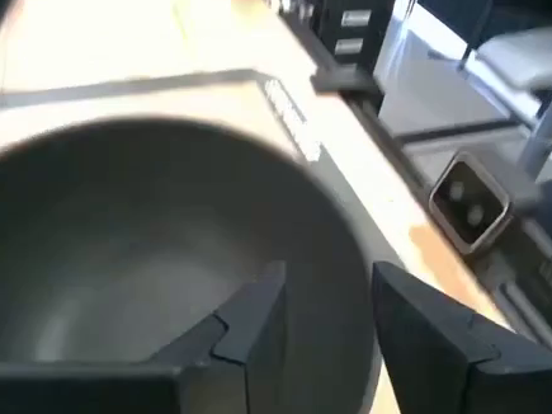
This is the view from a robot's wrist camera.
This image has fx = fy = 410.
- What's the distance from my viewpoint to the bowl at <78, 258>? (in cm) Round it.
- Roughly 19 cm from the viewpoint.
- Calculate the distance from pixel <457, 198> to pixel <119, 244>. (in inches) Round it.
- I'd say 8 in.
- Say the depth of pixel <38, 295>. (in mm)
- Pixel <38, 295> sits about 178 mm away.
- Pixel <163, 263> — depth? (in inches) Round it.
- Approximately 8 in.
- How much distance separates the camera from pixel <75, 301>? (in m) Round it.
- That's 0.19 m.
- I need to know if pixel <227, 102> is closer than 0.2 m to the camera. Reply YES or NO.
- NO
